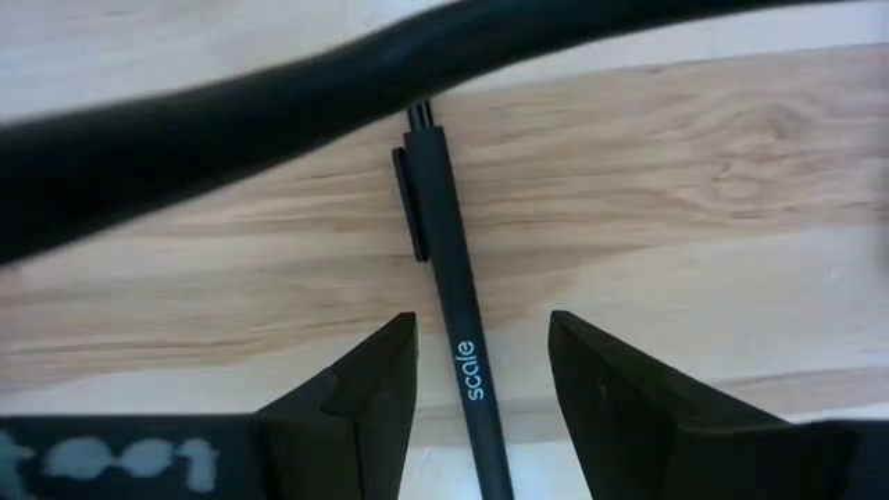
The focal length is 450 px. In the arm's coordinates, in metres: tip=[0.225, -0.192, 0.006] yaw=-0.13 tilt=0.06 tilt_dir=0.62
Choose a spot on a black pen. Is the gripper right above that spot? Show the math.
Black pen: at (456, 327)
Going straight down, the gripper lands at: (482, 309)
Gap right in the picture: about -0.008 m
Gap up in the picture: about -0.004 m
Picture right, in the arm's axes = (cos(yaw), sin(yaw)) = (cos(-0.13), sin(-0.13)) = (0.992, -0.130)
Picture up, in the arm's axes = (-sin(yaw), cos(yaw)) = (0.130, 0.992)
Move = gap right * picture right + gap up * picture up = -0.008 * (0.992, -0.130) + (-0.004) * (0.130, 0.992) = (-0.008, -0.003) m
Target = tip + move = (0.225, -0.192) + (-0.008, -0.003) = (0.217, -0.195) m
Length of the move = sqrt((-0.008)^2 + (-0.003)^2) = 0.009 m
Lined up (within 0.02 m)? 0.009 < 0.02, so yes
